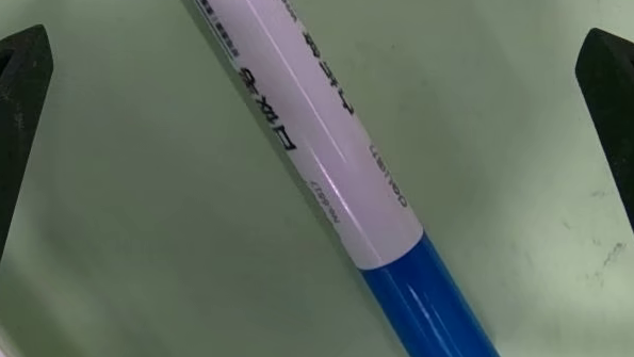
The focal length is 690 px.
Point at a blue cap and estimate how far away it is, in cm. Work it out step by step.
Location: (446, 345)
Opposite edges: (409, 354), (473, 316)
Size in the image = sqrt((473 - 409)**2 + (354 - 316)**2) = 74 px
Real size ~ 1.5 cm
Distance = focal length * real size / size in the image = 690 * 1.5 / 74 = 14.0 cm
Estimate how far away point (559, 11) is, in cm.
15.2
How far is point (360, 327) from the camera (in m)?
0.15
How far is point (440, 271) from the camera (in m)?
0.14
